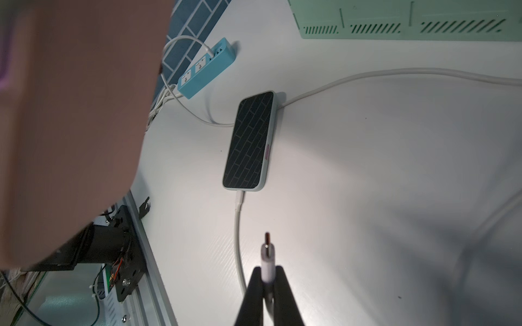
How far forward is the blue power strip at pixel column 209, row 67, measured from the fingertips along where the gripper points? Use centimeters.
39.7
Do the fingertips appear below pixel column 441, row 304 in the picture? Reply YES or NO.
NO.
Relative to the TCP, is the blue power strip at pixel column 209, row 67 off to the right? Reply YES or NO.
NO.
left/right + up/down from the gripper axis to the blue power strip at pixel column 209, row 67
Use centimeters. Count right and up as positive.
[-12.5, 9.5]
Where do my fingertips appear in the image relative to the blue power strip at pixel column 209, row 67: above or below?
Below.
